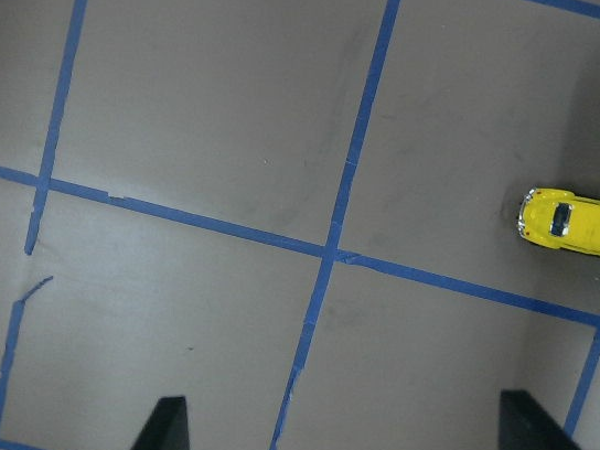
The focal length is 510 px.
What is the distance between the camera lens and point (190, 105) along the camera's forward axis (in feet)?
1.370

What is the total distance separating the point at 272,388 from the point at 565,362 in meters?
0.250

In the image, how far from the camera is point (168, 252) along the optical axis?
0.434 meters

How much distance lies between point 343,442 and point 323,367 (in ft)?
0.232

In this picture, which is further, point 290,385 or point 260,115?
point 290,385

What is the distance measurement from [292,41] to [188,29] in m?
0.085

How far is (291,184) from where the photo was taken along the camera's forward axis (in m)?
0.423

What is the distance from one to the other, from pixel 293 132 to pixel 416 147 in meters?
0.100

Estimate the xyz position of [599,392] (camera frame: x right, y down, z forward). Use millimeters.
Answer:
(256, 143, 437)

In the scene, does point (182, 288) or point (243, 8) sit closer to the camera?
point (243, 8)

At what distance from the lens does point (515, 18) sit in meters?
0.401

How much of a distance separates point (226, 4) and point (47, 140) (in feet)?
0.606

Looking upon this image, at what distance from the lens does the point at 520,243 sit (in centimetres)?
42.5

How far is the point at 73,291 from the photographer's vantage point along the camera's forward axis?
442 millimetres

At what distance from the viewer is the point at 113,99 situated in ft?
1.375

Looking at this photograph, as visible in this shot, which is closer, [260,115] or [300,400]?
[260,115]

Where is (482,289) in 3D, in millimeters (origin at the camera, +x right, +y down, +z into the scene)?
(153, 54, 430)

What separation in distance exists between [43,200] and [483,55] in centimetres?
38.0

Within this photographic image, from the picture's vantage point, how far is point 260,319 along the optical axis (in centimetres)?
43.9

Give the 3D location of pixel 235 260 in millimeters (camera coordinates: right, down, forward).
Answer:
(-54, 30, 433)

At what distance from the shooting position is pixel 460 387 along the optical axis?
441mm
